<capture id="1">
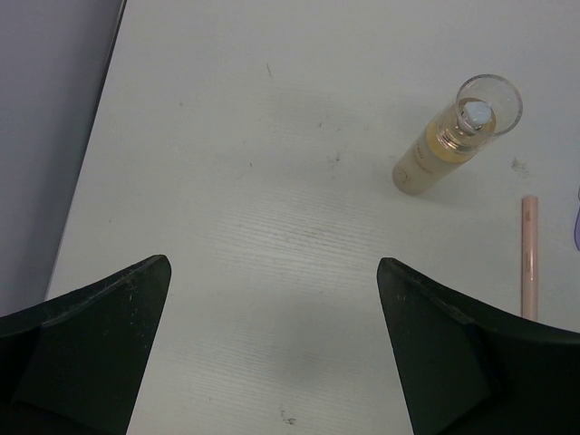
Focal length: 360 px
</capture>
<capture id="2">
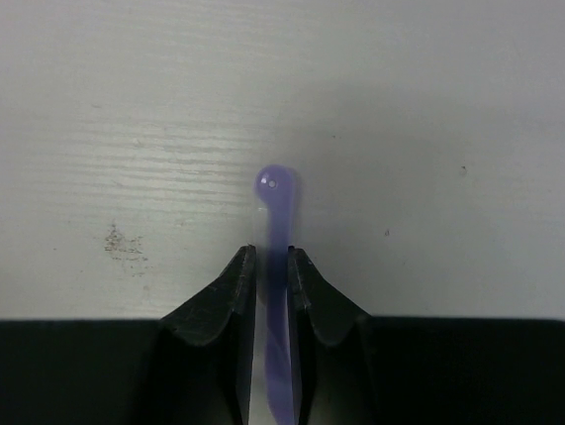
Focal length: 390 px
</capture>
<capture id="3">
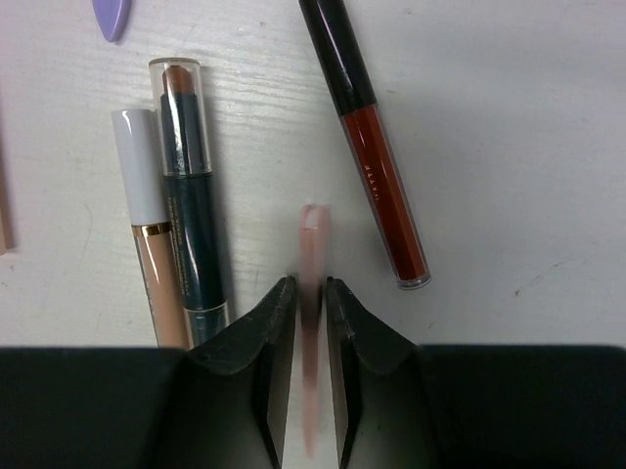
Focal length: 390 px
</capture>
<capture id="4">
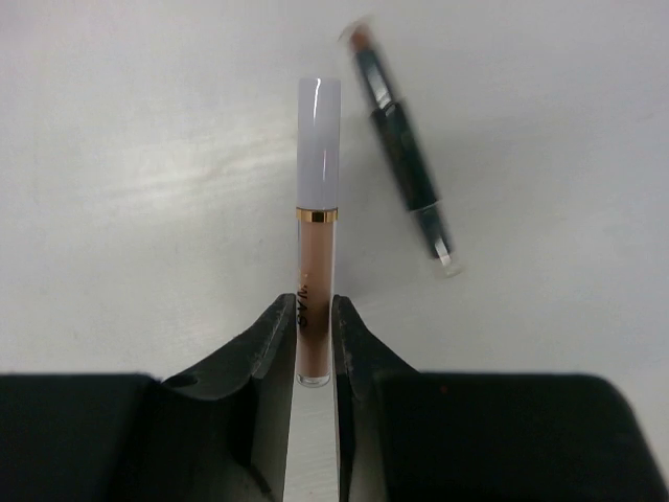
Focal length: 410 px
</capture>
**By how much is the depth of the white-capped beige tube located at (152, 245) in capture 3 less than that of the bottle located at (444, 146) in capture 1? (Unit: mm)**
119

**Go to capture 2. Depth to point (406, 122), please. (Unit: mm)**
152

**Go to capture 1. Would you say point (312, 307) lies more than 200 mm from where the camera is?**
Yes.

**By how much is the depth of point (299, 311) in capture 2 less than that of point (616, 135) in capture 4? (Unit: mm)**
114

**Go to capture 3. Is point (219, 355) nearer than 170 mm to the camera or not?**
Yes.

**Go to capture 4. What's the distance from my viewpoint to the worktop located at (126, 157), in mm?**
187

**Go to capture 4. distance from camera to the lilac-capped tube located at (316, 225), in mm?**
138

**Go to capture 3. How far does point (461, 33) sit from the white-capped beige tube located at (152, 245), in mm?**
127

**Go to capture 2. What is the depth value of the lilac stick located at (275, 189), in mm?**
152

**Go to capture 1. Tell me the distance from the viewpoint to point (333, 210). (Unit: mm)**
379

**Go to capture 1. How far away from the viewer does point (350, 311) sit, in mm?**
361

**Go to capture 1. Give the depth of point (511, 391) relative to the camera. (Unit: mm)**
62

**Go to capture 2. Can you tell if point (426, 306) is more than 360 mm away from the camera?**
No.

